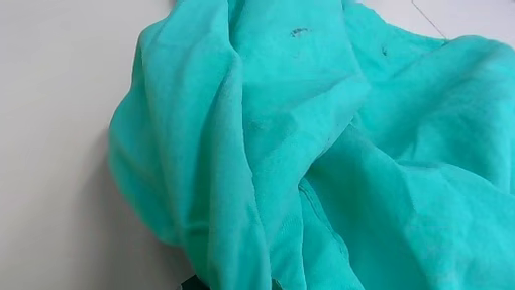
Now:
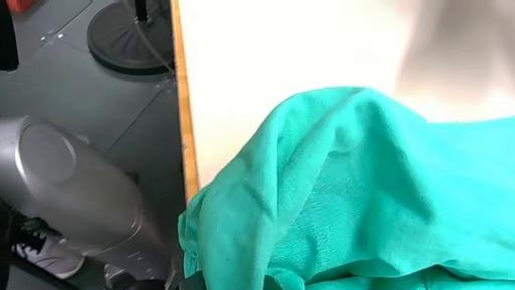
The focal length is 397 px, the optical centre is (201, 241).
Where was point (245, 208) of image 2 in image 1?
moved
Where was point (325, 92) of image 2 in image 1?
moved
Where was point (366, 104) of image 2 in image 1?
moved
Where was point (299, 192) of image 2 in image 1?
moved
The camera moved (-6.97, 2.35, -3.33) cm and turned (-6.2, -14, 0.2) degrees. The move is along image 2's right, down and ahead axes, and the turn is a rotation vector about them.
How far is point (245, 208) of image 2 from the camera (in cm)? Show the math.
In image 1: it moved, so can't triangulate
Depth ≈ 7.5 cm
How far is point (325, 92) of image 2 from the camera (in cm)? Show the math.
In image 1: it moved, so can't triangulate
Depth ≈ 8.8 cm
